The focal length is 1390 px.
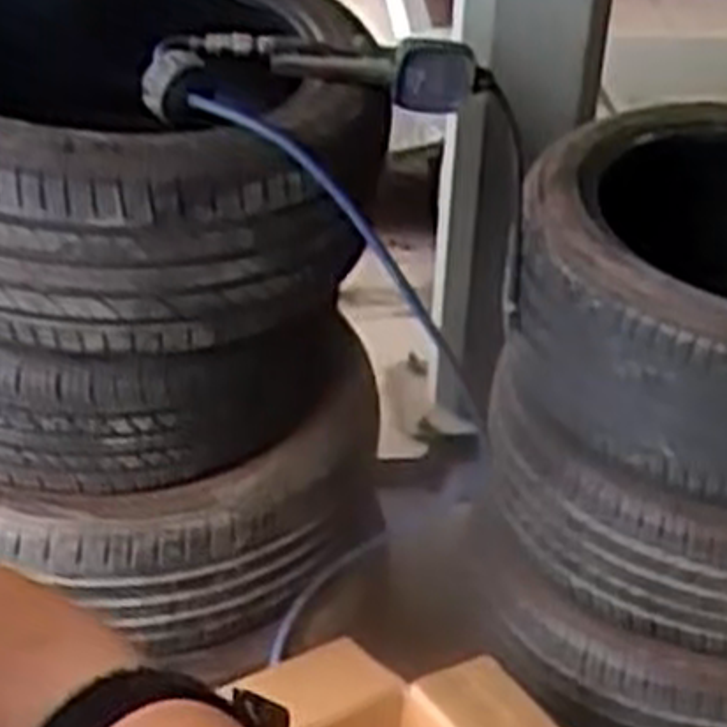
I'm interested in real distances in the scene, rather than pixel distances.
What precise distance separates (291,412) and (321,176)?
27.0 centimetres

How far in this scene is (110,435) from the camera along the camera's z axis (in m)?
1.48

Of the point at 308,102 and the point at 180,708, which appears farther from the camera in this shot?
the point at 308,102

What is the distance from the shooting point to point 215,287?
1.41 metres

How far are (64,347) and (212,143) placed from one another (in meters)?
0.26

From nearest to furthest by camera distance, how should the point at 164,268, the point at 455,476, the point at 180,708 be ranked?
the point at 180,708 → the point at 164,268 → the point at 455,476

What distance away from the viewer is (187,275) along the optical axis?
4.565 feet

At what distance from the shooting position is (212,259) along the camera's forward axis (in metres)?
1.38

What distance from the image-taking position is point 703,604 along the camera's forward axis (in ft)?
5.12

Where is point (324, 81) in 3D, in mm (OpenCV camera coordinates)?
(-39, -290, 1490)

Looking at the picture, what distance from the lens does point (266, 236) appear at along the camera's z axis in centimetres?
139.4

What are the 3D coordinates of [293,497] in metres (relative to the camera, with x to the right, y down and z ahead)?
(-0.080, 0.154, 1.583)

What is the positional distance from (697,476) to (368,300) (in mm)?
993

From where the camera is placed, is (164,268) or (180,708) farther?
(164,268)

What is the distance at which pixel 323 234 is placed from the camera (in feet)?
4.65

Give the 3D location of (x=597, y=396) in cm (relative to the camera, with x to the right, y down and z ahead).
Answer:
(26.4, 3.8, 156.0)

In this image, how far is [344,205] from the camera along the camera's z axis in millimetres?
1421

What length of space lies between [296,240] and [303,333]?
124 mm

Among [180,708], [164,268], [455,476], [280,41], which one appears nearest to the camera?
[180,708]

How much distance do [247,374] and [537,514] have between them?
41.6 centimetres

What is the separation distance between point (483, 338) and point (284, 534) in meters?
0.38

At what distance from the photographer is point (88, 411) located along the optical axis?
1.47 metres
